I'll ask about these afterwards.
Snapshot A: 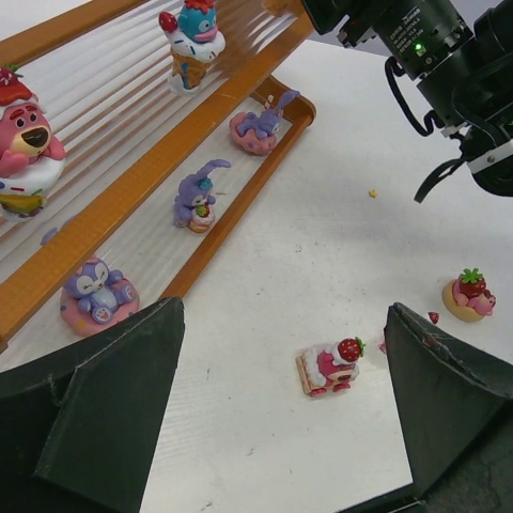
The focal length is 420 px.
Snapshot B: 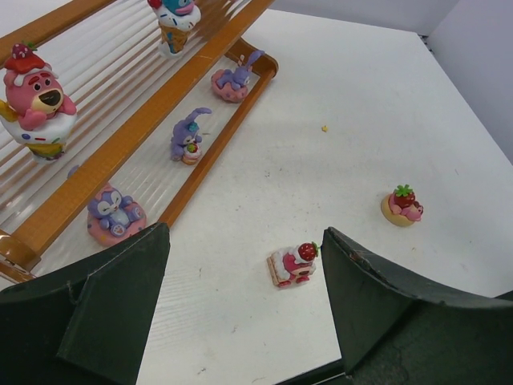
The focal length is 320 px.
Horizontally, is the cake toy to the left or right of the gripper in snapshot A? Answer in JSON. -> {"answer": "right"}
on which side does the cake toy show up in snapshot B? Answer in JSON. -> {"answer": "right"}
